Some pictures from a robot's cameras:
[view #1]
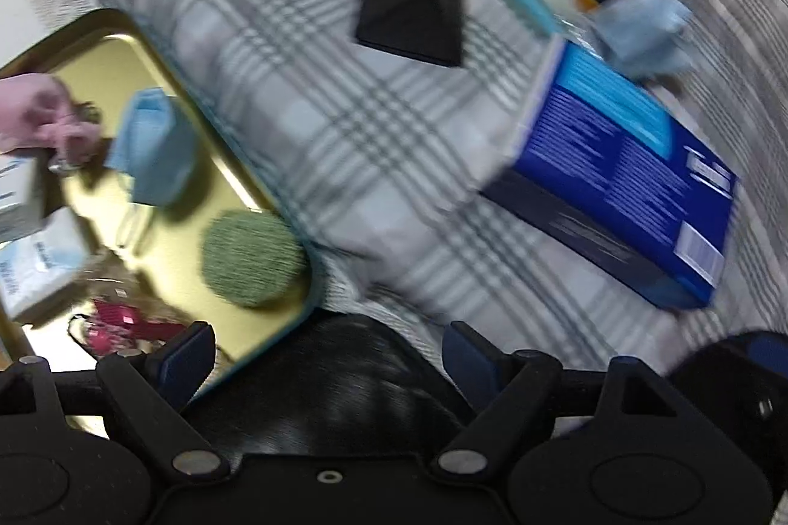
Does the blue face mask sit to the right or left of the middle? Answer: left
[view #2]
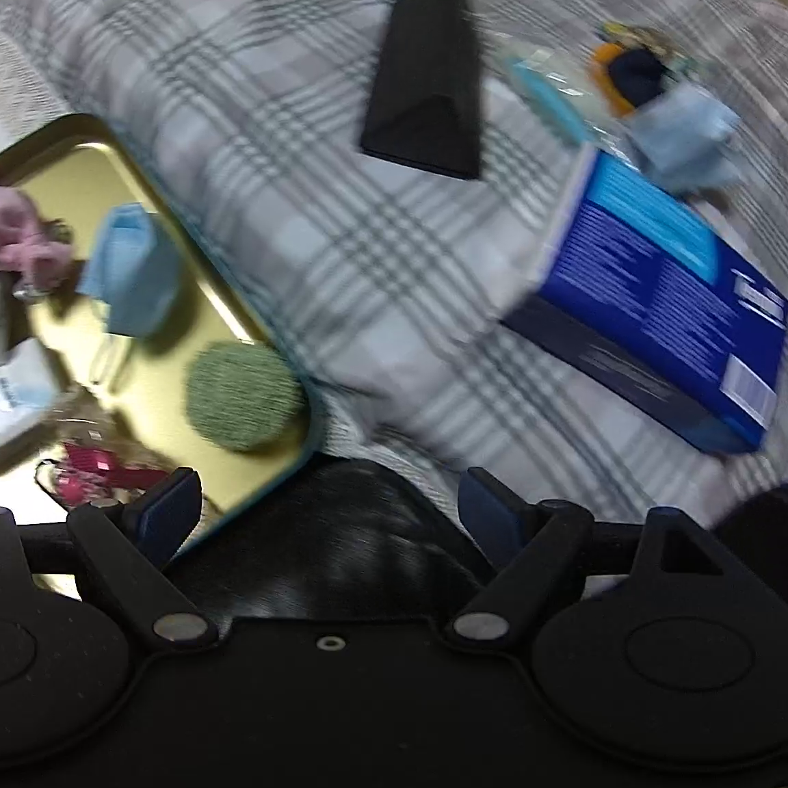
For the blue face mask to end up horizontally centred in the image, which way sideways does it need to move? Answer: right
